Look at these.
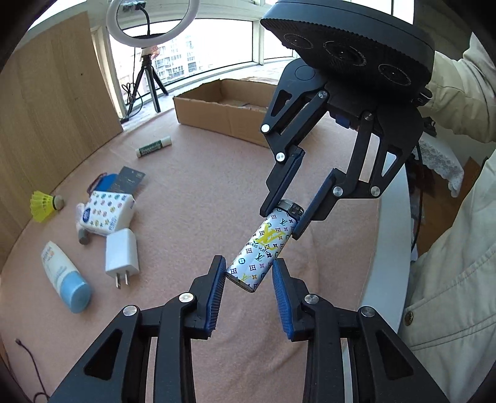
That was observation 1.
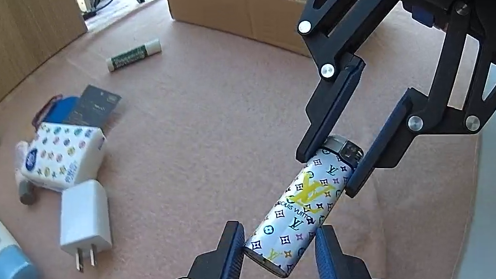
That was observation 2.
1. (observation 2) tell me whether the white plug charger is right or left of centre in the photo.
left
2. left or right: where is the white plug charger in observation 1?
left
